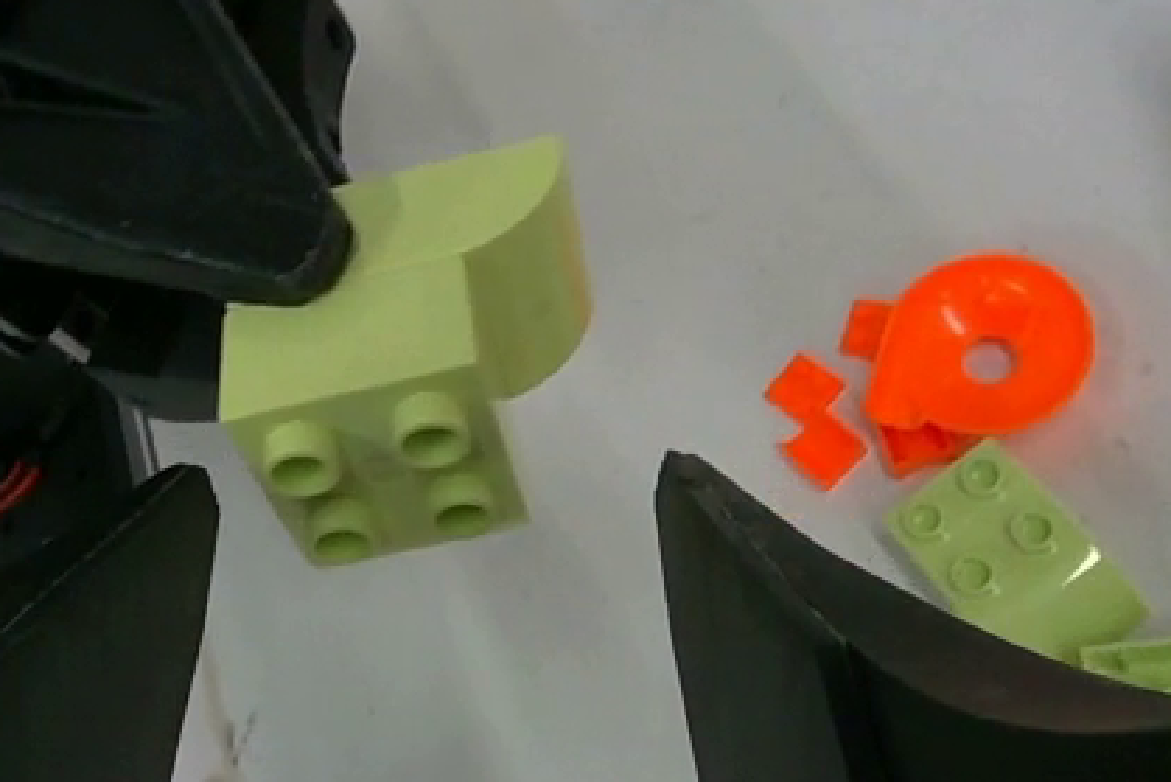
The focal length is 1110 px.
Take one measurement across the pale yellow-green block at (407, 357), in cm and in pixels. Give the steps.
Physical size ≈ 5.3 cm
Endpoints: (218, 397), (586, 321)
Size in the image = √((586 - 218)² + (397 - 321)²) = 376 px
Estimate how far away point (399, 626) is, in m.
0.34
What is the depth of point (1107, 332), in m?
0.27
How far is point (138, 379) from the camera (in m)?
0.20
